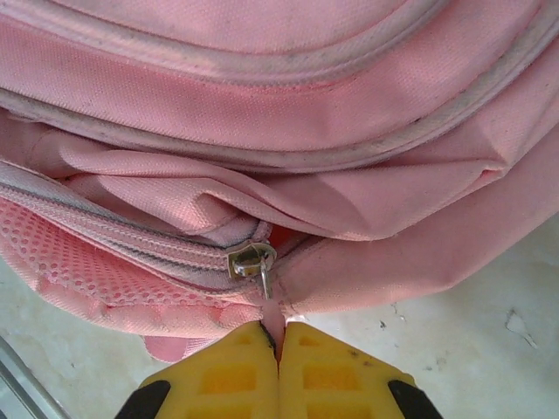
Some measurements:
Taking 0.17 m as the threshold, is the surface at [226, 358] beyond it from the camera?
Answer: nope
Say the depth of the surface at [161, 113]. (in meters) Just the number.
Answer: 0.089
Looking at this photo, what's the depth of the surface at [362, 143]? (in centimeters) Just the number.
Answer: 9.6
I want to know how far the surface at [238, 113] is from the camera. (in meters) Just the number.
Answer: 0.092
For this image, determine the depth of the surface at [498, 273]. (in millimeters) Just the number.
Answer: 138
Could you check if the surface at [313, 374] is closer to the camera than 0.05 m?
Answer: nope
